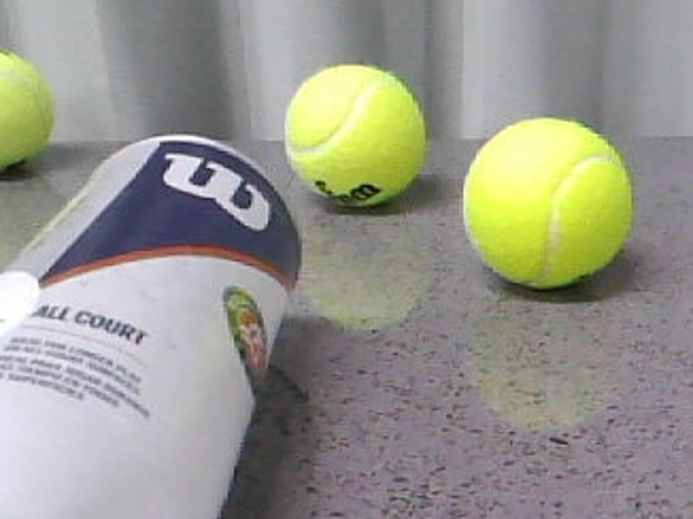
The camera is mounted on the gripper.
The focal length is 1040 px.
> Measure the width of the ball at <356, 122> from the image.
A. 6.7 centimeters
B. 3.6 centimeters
A.
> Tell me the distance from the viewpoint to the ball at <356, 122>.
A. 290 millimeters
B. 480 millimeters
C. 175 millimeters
B.
